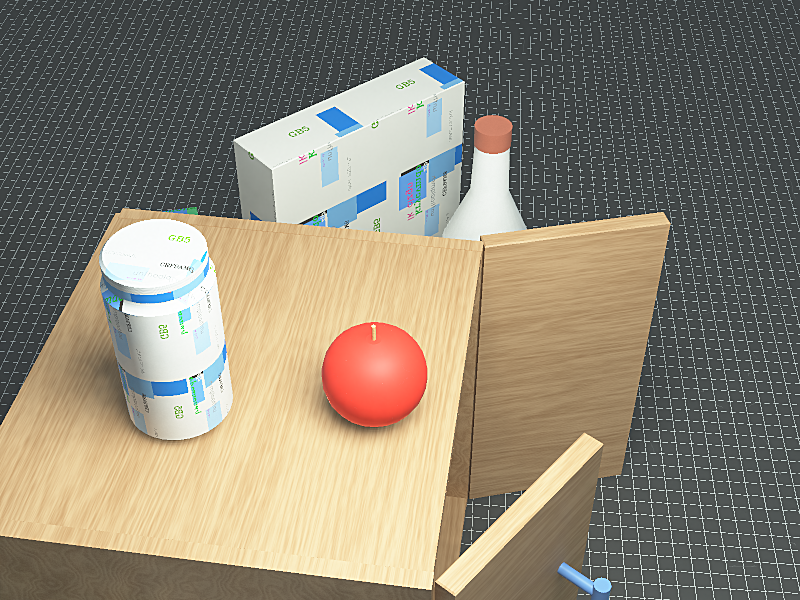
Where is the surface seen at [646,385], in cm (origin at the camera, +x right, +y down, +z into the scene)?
(23.9, 8.3, 112.3)

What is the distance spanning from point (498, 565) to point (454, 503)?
0.363 m

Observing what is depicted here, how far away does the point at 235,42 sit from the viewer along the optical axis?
5.307 ft

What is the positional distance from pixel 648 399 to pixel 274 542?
0.567 m

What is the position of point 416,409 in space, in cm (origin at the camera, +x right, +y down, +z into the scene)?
(1.0, 6.7, 70.8)

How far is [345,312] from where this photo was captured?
2.538 feet

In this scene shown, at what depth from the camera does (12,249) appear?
4.195ft

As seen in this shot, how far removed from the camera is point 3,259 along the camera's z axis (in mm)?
1266

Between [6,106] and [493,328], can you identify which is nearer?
[493,328]

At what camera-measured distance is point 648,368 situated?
1141 mm

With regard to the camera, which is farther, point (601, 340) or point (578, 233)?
point (601, 340)

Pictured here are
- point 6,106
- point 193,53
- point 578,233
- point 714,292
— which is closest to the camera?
point 578,233

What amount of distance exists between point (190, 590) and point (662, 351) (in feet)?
2.123

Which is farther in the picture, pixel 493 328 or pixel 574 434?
pixel 574 434

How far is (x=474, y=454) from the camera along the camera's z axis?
3.205ft

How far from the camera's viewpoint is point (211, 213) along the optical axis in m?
1.327

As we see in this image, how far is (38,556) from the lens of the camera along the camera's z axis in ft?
2.119

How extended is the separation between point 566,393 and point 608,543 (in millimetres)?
142

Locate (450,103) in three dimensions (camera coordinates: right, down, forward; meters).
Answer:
(0.044, -0.171, 1.007)

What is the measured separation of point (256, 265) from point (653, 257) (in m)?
0.296

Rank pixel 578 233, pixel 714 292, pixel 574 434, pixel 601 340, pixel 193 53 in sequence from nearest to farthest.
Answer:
pixel 578 233 → pixel 601 340 → pixel 574 434 → pixel 714 292 → pixel 193 53

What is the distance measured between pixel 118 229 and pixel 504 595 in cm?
38.5

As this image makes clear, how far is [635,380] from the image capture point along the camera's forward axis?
3.135 feet
